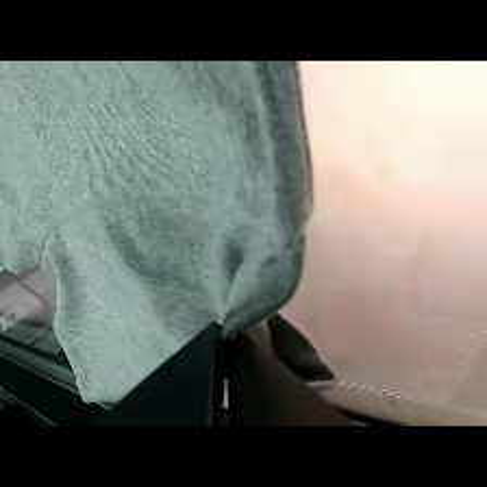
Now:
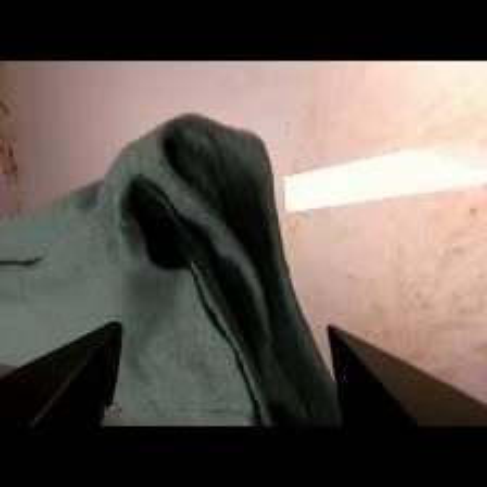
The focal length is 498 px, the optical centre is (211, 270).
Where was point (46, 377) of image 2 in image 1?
on the gripper
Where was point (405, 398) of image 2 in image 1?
on the gripper
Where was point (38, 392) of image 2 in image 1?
on the gripper
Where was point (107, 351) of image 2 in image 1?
on the gripper
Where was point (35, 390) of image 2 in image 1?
on the gripper
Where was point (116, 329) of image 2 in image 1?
on the gripper
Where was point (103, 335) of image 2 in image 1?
on the gripper
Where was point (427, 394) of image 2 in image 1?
on the gripper
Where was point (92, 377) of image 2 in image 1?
on the gripper
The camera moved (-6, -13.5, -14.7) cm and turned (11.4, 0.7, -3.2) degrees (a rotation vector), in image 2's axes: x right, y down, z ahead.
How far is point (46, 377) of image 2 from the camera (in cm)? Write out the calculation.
In image 1: it moves with the camera, so can't triangulate
Estimated depth ≈ 12.0 cm
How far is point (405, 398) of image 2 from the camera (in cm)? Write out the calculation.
In image 1: it moves with the camera, so can't triangulate
Estimated depth ≈ 11.3 cm
